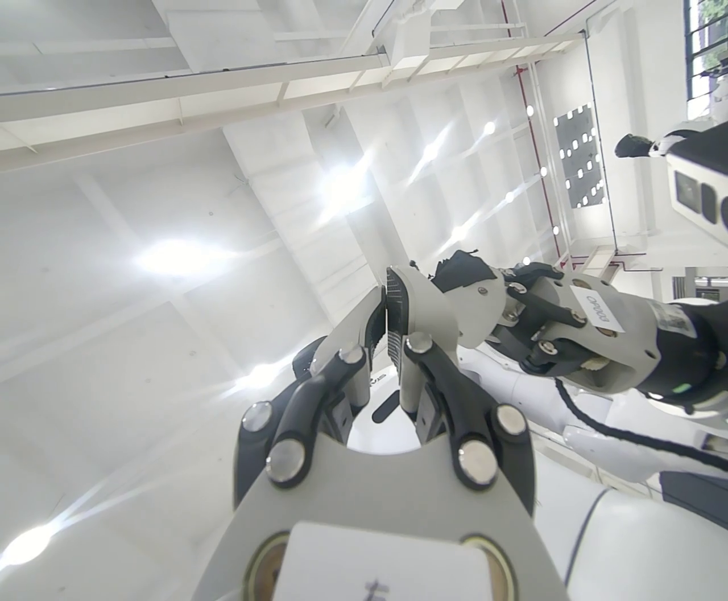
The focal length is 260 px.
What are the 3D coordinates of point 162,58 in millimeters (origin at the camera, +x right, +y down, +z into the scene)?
(-1770, -1762, 2006)

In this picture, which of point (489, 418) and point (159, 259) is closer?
point (489, 418)

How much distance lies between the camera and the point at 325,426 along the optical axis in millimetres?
75

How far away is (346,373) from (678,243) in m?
6.556

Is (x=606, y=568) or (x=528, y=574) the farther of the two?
(x=606, y=568)

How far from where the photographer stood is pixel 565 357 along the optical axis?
0.504 feet

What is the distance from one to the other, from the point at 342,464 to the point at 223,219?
278.6 cm

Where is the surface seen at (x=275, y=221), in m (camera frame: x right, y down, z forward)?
(-1.019, -0.548, 2.331)

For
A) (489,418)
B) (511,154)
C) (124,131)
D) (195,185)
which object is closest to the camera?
(489,418)

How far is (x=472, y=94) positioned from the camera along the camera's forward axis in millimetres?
4000

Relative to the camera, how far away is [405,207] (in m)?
3.396

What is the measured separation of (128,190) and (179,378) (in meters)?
1.595

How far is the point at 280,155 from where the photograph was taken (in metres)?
2.372

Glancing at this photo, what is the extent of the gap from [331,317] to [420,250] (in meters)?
1.598

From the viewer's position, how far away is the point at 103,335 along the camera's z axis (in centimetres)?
192.3

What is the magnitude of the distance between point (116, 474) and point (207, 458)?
58.6 centimetres

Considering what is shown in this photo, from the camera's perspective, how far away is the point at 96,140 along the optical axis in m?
1.642

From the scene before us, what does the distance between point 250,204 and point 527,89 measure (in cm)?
513.2

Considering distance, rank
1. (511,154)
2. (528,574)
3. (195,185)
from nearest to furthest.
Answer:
(528,574) → (195,185) → (511,154)

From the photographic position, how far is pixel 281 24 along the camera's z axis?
8.001ft

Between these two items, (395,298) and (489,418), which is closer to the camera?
(489,418)

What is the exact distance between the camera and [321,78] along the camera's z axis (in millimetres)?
2150

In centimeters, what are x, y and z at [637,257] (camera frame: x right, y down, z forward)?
(458.3, -42.9, 461.6)
